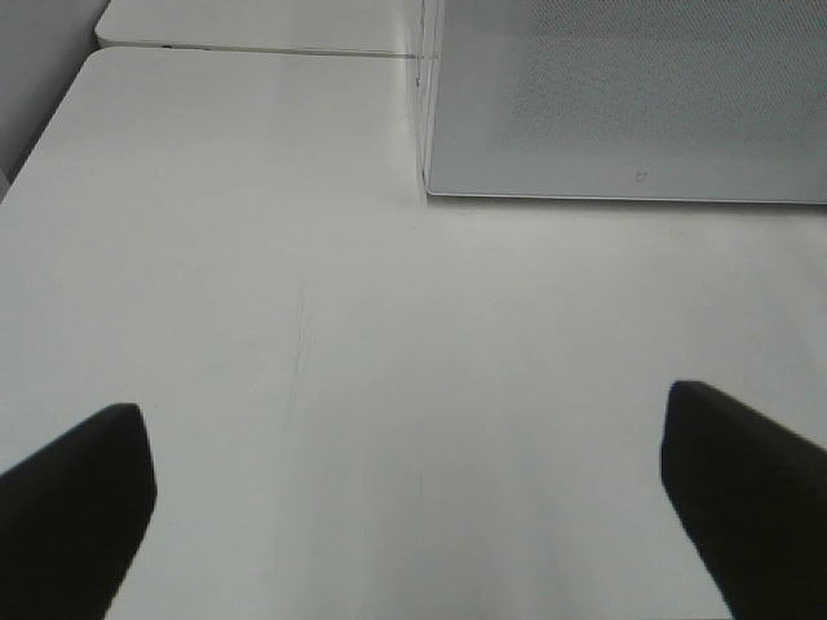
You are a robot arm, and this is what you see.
Operator: left or right to line up w/ the white microwave at (x=659, y=100)? Reply in plain English.
Robot: Right, as far as I can tell.
Operator: What forward advance puts the fingertips level with the white microwave at (x=659, y=100)? (in centimeters) Reply in plain English.
Robot: About 37.2 centimetres, forward only.
